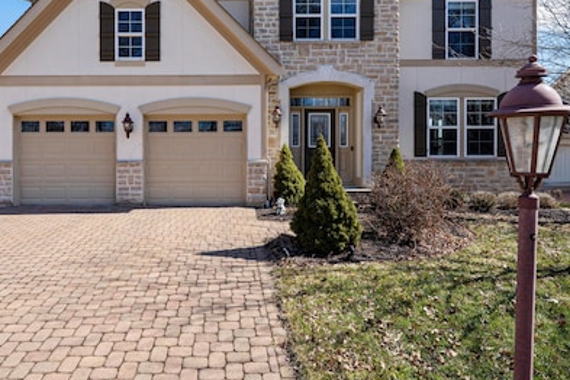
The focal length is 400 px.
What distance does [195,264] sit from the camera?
6.30 meters

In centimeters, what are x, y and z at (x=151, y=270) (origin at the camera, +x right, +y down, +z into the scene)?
(-206, 122, 595)

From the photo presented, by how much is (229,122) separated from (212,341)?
335 inches

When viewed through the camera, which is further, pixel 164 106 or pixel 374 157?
pixel 374 157

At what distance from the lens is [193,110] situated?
1135 centimetres

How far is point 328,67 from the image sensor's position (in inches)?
511

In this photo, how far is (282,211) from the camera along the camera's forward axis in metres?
10.6

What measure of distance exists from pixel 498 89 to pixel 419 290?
450 inches

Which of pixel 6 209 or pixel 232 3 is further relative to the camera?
pixel 232 3

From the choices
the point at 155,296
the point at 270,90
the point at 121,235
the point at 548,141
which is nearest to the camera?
the point at 548,141

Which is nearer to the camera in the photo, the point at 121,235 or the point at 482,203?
the point at 121,235

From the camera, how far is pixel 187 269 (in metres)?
6.08

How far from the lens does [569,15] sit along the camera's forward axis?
9240 millimetres

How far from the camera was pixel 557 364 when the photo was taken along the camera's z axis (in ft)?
14.2

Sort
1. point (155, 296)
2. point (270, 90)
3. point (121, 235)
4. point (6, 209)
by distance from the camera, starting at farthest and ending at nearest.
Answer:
1. point (270, 90)
2. point (6, 209)
3. point (121, 235)
4. point (155, 296)

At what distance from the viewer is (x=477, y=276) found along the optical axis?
618 centimetres

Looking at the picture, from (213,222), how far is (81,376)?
618 centimetres

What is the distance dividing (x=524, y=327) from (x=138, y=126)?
10438 millimetres

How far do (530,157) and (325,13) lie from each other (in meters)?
11.6

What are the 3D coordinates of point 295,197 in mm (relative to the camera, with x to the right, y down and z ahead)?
(210, 190, 11545)

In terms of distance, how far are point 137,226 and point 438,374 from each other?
22.1 ft

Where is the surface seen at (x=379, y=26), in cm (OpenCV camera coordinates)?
(297, -534, 1315)

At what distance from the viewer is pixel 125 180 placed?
11.2m
